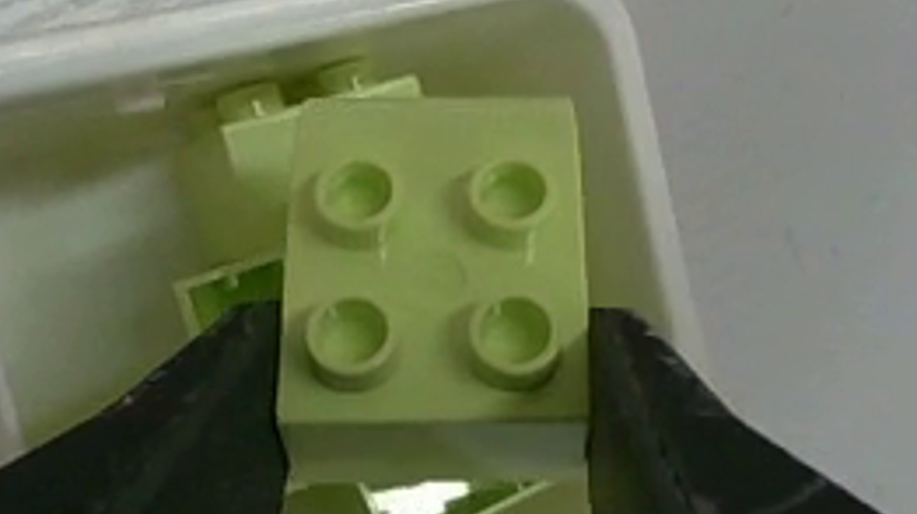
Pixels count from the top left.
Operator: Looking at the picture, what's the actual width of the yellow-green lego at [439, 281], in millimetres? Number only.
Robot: 31
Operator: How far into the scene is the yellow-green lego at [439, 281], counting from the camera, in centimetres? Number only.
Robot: 14.3
